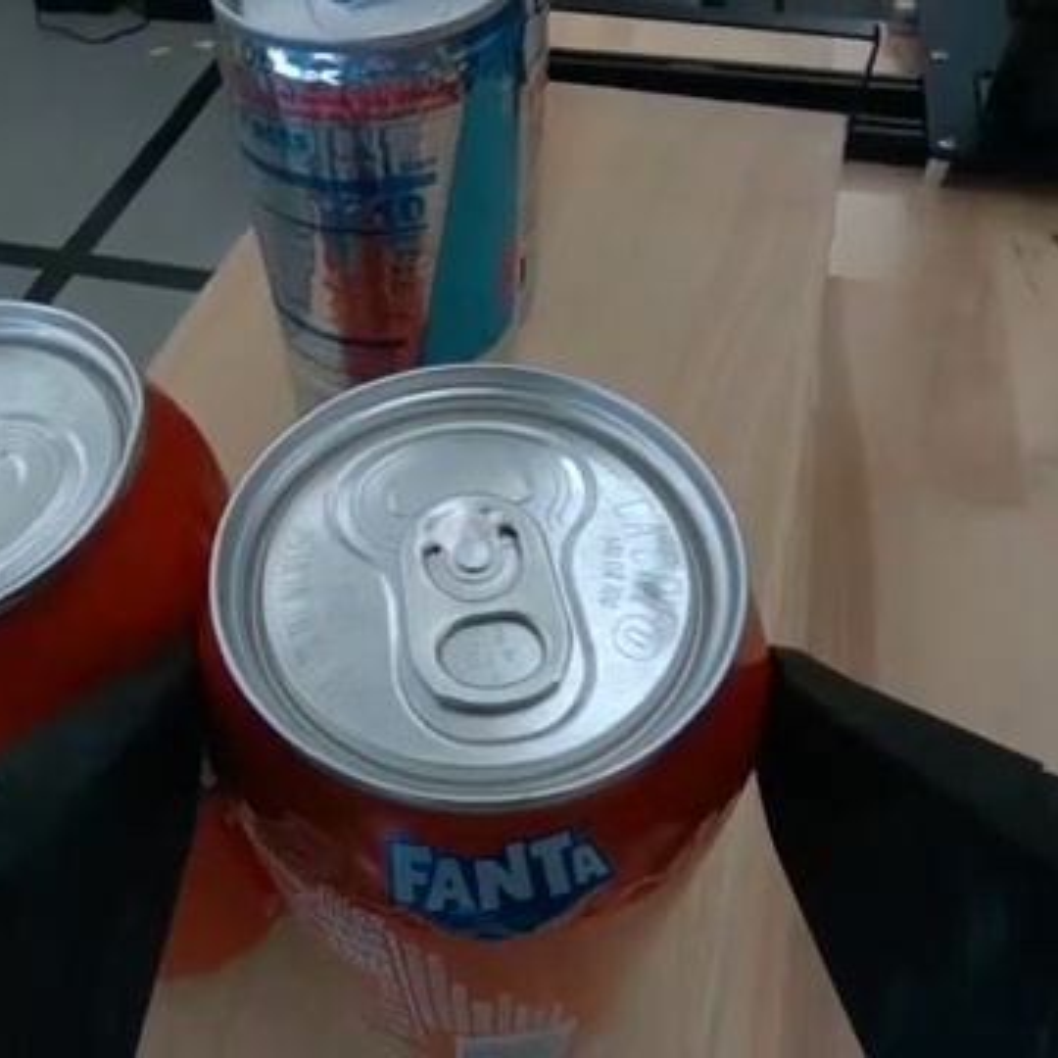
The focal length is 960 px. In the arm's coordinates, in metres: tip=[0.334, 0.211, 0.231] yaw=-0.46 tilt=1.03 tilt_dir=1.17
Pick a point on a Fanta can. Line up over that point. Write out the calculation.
Fanta can: pixel (480, 662)
Going straight down, the gripper lands at: (502, 704)
Offset right in the image ≈ -0.001 m
Offset up in the image ≈ -0.007 m (as if seen from straight overhead; perspective puts the point's pixel above the landing spot)
Image right, in the arm's axes = (cos(yaw), sin(yaw)) = (cos(-0.46), sin(-0.46)) = (0.896, -0.444)
Image up, in the arm's axes = (-sin(yaw), cos(yaw)) = (0.444, 0.896)
Move = offset right * image right + offset up * image up = -0.001 * (0.896, -0.444) + (-0.007) * (0.444, 0.896) = (-0.004, -0.006) m
Target = tip + move = (0.334, 0.211) + (-0.004, -0.006) = (0.330, 0.205) m
Distance to move = sqrt((-0.004)^2 + (-0.006)^2) = 0.007 m
Lined up before the move (within 0.02 m)? 0.007 < 0.02, so yes
